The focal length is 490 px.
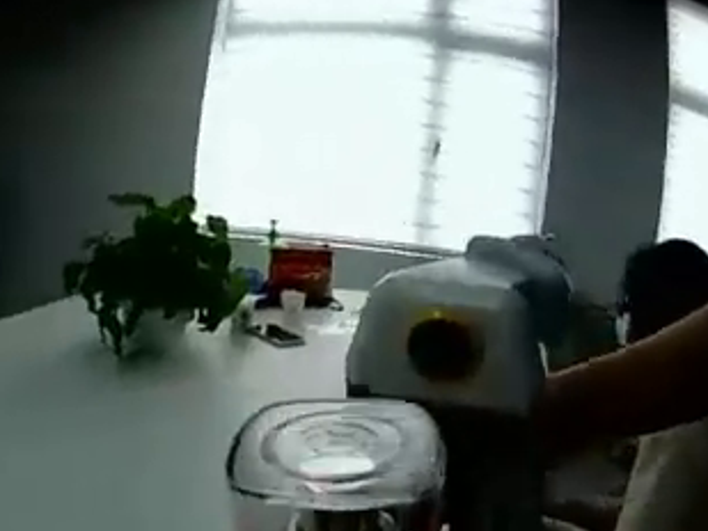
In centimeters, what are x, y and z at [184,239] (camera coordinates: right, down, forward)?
(-34.2, -6.3, 94.5)

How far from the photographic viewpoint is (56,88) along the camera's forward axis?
2.467 meters

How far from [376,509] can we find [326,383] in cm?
84.9

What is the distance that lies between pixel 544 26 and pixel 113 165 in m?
2.455

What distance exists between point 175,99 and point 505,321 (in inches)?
105.19

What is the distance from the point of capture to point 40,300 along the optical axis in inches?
101.54

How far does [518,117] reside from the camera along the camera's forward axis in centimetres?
231.5

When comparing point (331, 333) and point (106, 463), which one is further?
point (331, 333)

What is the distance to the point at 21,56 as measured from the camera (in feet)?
8.106

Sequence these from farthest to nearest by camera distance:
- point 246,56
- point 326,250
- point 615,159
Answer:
point 246,56 > point 615,159 > point 326,250

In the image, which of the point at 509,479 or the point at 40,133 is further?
the point at 40,133

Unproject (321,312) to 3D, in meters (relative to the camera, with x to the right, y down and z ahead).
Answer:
(-0.100, 0.146, 1.504)

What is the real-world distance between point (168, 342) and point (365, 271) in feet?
5.128

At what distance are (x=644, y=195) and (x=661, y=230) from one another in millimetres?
213

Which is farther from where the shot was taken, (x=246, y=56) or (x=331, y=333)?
(x=246, y=56)

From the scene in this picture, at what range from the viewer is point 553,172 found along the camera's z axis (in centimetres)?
225.7

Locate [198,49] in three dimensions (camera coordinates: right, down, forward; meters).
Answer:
(-0.833, -1.239, 2.409)

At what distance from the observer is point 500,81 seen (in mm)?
2305

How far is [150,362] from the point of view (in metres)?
0.900

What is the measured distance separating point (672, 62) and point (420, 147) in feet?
5.164

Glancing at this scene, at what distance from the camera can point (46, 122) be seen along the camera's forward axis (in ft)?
8.151

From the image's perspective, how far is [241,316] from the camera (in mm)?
1215

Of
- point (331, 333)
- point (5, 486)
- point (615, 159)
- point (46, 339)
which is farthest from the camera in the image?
point (615, 159)
